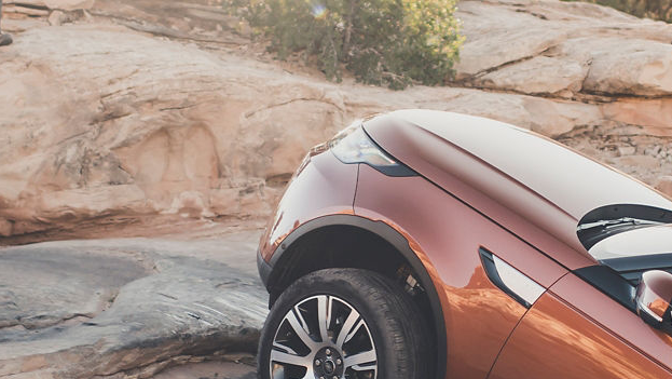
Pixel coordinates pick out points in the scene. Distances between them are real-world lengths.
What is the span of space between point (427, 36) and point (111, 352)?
6.83 meters

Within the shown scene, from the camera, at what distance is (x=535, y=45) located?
1085 cm

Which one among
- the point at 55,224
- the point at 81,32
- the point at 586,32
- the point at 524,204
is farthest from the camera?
the point at 586,32

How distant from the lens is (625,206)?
346cm

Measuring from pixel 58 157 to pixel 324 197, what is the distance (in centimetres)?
414

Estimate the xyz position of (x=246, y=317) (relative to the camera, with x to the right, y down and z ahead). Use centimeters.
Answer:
(-48, 70, 481)

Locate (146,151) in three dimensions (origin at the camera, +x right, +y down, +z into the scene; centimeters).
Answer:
(-161, -34, 762)

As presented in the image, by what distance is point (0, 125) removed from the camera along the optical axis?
715 cm

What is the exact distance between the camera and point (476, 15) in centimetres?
1300

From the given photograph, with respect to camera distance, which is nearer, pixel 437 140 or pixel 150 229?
pixel 437 140

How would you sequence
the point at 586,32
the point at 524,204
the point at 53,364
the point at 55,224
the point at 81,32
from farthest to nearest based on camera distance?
1. the point at 586,32
2. the point at 81,32
3. the point at 55,224
4. the point at 53,364
5. the point at 524,204

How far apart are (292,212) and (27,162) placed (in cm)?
400

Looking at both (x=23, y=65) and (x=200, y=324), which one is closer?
(x=200, y=324)

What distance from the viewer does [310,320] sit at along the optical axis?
3512mm

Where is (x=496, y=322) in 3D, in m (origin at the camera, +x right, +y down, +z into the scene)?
(0.57, 0.47, 2.94)

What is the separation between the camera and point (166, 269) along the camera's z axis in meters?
5.73

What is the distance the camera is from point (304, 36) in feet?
31.8

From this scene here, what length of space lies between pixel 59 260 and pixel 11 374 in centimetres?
200

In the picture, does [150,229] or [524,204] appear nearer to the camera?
[524,204]

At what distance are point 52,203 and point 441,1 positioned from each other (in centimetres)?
536

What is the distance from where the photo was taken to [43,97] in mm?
7371

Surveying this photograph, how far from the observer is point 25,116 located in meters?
7.25

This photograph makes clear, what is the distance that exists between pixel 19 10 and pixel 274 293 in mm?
6823
